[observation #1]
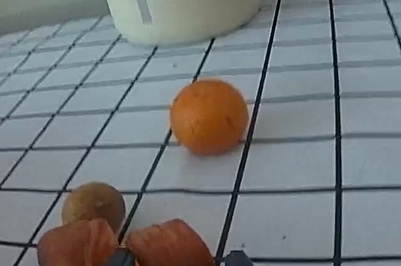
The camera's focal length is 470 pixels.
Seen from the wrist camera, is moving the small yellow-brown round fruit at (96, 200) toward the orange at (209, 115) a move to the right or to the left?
right

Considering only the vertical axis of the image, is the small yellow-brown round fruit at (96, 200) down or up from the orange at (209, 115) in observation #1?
down

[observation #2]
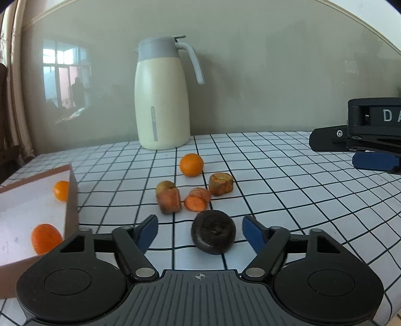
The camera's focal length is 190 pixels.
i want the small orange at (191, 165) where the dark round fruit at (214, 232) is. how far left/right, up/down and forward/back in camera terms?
2.6 centimetres to the right, 6.5 centimetres down and 13.3 centimetres back

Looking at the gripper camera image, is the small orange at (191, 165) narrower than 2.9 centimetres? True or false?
false

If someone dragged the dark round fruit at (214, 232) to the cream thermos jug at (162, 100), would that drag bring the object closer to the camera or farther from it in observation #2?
farther

